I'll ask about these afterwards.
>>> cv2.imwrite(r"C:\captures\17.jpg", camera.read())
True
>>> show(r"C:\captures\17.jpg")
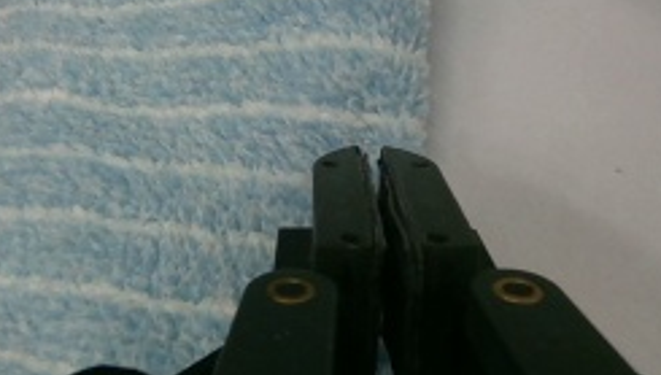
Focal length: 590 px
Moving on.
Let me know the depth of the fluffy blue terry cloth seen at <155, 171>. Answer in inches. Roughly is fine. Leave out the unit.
5
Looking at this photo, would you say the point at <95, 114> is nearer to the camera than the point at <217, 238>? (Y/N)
N
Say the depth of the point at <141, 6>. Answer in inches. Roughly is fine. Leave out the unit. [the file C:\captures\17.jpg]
6
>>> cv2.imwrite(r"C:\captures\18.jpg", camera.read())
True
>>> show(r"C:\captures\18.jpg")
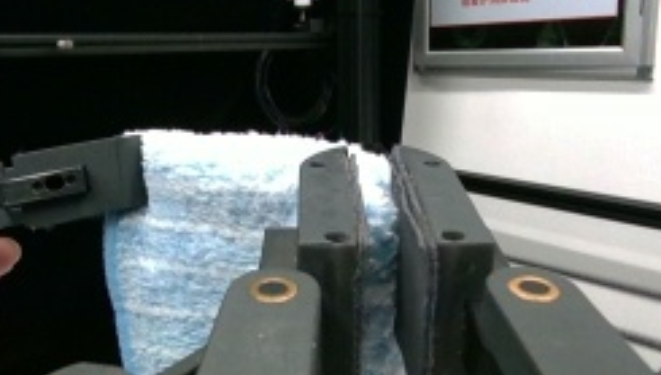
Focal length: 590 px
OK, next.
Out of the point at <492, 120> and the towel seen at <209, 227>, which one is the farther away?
point at <492, 120>
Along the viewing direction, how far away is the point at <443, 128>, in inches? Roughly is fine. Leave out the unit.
65
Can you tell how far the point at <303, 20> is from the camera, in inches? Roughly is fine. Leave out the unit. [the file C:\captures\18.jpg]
57
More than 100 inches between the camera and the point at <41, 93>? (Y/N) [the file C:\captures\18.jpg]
N
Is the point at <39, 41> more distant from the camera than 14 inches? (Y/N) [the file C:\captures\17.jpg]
N
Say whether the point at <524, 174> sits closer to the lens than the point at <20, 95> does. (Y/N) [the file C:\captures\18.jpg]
N
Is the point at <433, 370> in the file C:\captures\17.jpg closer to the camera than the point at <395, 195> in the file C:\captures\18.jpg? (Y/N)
Y
